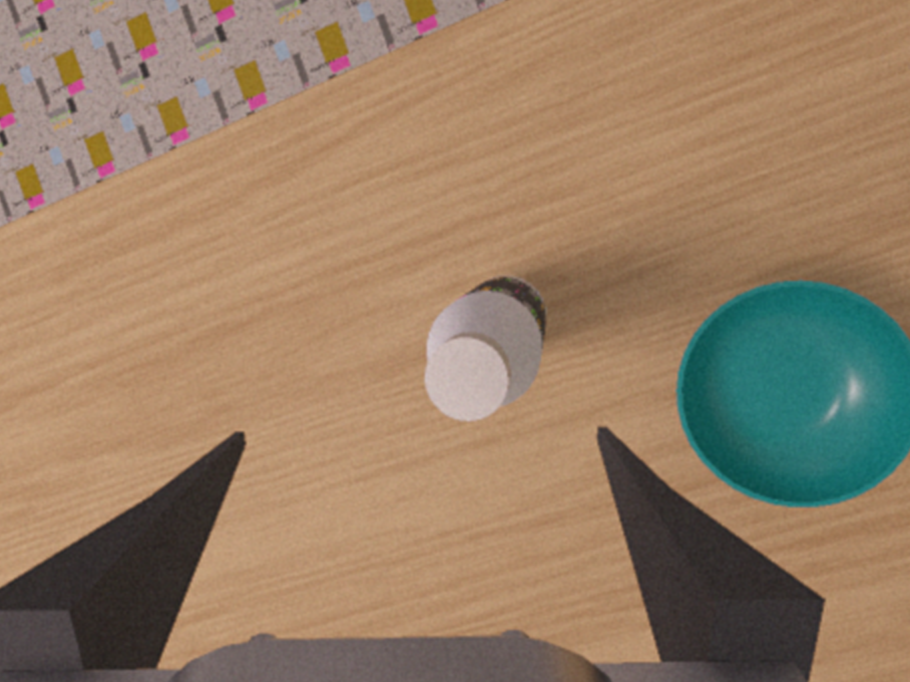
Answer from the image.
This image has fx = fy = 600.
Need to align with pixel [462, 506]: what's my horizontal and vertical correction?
Go 1.4 centimeters to the right and 17.0 centimeters down.
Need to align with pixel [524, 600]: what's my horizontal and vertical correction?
Go 5.3 centimeters to the right and 22.4 centimeters down.
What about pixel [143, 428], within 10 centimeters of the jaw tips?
Nope.
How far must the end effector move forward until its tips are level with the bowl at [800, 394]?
Close to 16.6 centimeters.
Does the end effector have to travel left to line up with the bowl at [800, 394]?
Nope.
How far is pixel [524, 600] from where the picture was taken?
Looks like 38.1 centimeters.
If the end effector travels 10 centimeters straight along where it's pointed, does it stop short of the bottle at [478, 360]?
Nope.
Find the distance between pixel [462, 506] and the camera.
Somewhere near 38.4 centimeters.
